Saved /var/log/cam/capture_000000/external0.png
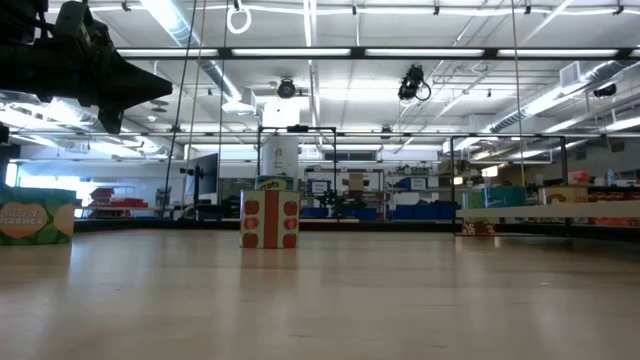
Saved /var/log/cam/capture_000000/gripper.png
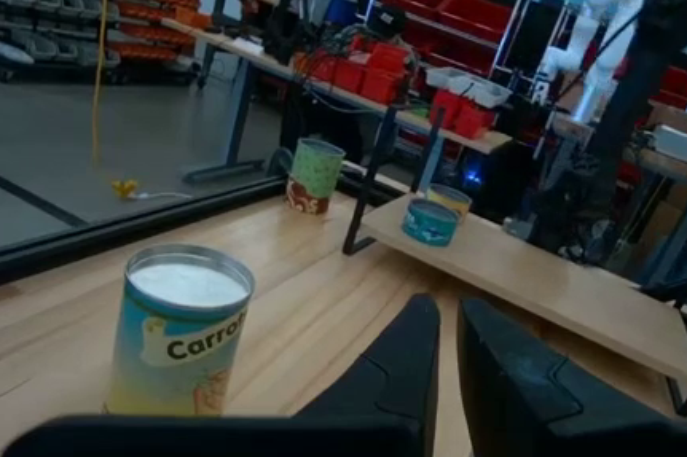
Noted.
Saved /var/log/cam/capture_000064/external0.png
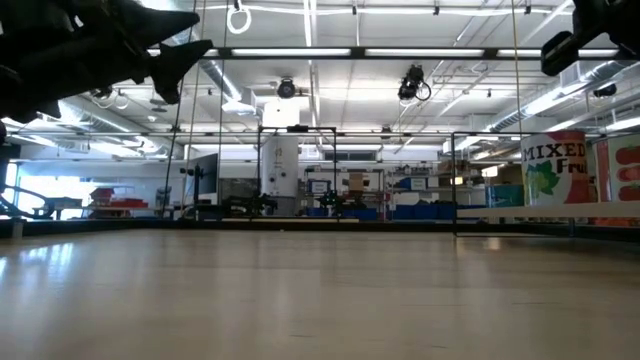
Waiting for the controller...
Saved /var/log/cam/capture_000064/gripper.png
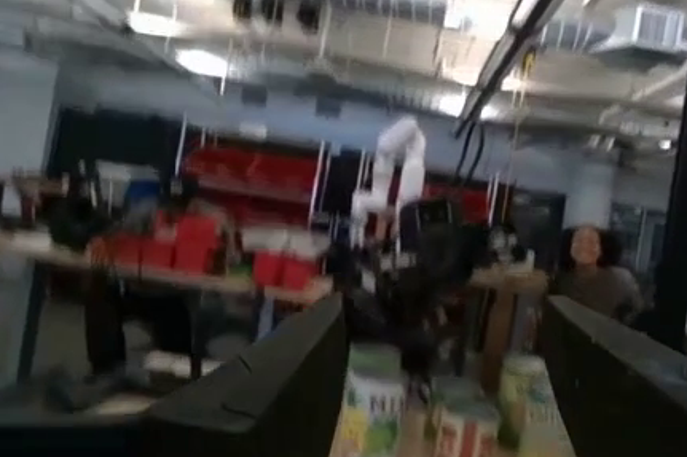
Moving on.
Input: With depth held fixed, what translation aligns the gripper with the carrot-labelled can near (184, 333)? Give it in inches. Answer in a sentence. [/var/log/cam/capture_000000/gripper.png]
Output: In the plane at right angles to the fingers, the tool must move to align with the carrot-labelled can near (184, 333) by 4.9 inches to the left and 3.2 inches down.
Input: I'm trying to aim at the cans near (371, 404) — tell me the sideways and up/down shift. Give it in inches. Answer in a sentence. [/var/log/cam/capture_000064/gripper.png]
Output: Aligning the claw with the cans near (371, 404) in the tool frame takes 1.8 inches to the left and 10.7 inches down.
